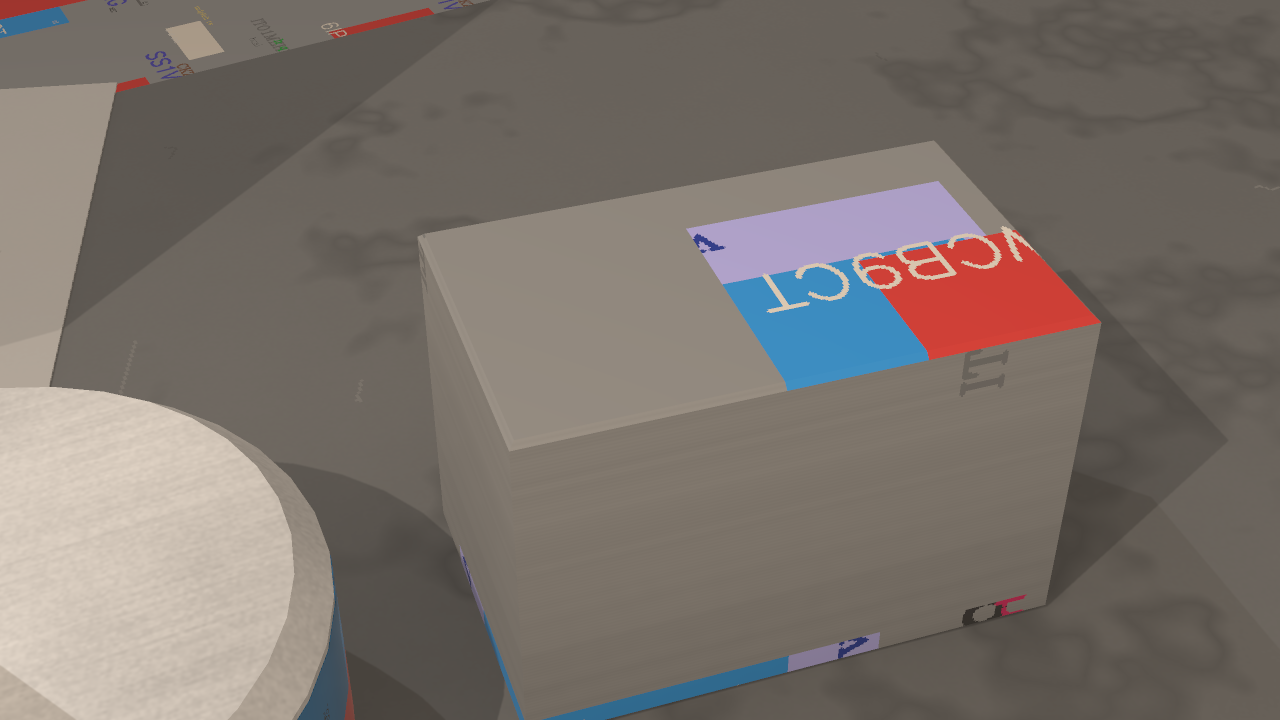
Tell me how far into the scene the box at <749, 425> sits, measured from the camera. Use centimeters.
Answer:
20.4 cm
Is it the spot at <655, 415> or the spot at <230, 36> that's farther from the camera?
Answer:
the spot at <230, 36>
Now find how far the box at <749, 425> is from the spot at <18, 718>. Use centimeters.
Answer:
8.5 cm
Has the spot at <477, 594> got more than 10 cm of space between it and the camera?
Answer:
yes
